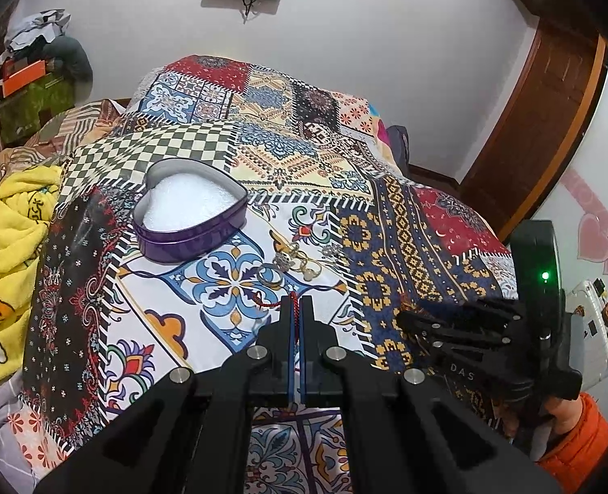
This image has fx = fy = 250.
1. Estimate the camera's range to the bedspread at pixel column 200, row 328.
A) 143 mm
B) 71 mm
A)
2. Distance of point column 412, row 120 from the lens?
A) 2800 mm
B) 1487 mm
B)
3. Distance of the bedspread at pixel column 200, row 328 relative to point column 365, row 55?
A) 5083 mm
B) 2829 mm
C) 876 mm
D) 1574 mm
D)
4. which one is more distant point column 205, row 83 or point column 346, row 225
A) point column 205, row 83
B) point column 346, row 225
A)
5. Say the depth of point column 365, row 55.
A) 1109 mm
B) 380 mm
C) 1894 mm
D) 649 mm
A)
